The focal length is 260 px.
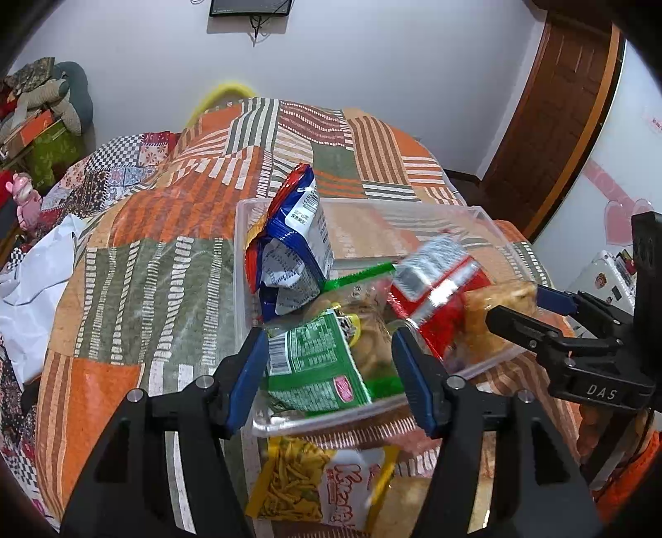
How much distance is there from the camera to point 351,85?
1.231 metres

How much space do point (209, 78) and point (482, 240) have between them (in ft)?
4.731

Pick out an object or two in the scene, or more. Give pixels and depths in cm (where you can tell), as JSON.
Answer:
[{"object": "patchwork quilt", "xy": [136, 264], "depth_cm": 19.2}, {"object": "clear plastic bin", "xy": [488, 219]}, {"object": "green packet", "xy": [310, 360], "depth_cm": 12.8}]

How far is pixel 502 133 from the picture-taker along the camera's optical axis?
1.633 meters

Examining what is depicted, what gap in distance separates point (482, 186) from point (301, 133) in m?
2.124

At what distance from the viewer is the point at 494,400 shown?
0.062m

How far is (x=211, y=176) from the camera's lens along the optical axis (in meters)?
0.348

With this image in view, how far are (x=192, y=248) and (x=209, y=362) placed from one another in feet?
0.363

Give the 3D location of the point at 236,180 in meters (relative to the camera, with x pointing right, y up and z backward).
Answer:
(-0.156, 0.142, -0.377)

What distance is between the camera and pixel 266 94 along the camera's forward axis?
114.7 centimetres

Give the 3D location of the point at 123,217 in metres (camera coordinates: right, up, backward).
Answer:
(-0.240, 0.058, -0.215)

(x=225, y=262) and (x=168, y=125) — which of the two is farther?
(x=168, y=125)

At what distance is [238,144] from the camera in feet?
1.384

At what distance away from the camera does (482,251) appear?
1.007 feet

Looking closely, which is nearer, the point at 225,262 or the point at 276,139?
the point at 225,262

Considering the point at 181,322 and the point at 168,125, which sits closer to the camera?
the point at 181,322

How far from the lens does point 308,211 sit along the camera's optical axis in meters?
0.160

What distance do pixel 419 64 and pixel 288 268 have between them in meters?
1.735
